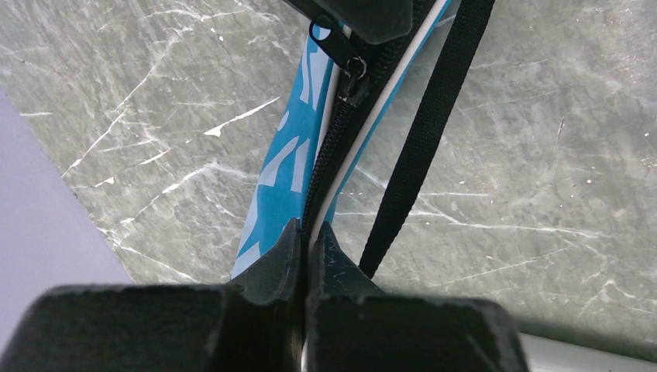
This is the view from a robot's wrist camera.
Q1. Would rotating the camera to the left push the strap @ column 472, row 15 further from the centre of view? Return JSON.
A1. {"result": "yes"}

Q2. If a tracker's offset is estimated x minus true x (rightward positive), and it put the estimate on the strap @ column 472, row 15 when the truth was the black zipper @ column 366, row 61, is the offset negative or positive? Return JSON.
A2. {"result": "positive"}

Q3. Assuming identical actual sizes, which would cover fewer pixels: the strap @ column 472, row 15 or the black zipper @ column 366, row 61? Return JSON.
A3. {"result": "the strap"}

